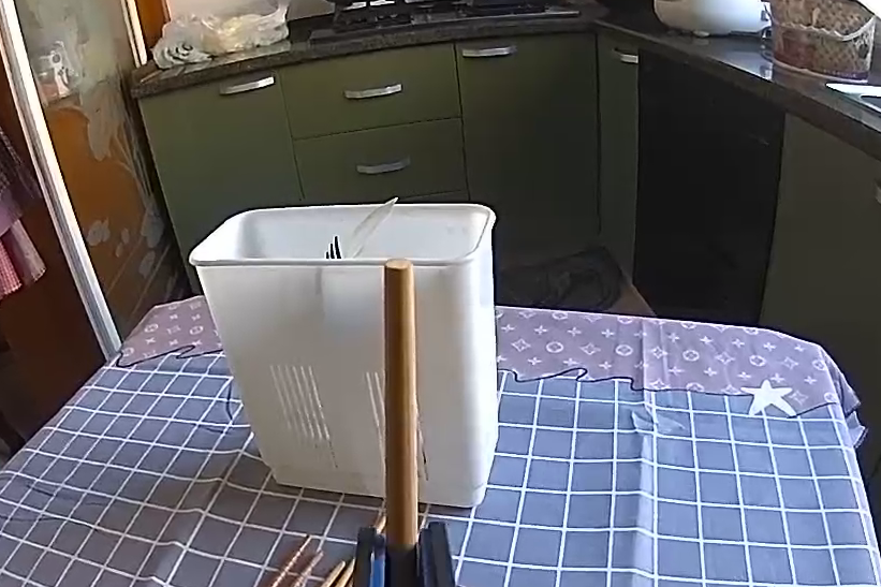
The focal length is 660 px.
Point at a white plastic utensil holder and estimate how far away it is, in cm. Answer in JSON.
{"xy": [354, 350], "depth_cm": 31.4}
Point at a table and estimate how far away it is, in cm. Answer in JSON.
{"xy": [665, 543], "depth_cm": 32.6}
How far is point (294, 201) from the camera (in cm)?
182.1
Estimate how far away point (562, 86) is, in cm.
165.0
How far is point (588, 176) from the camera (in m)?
1.831
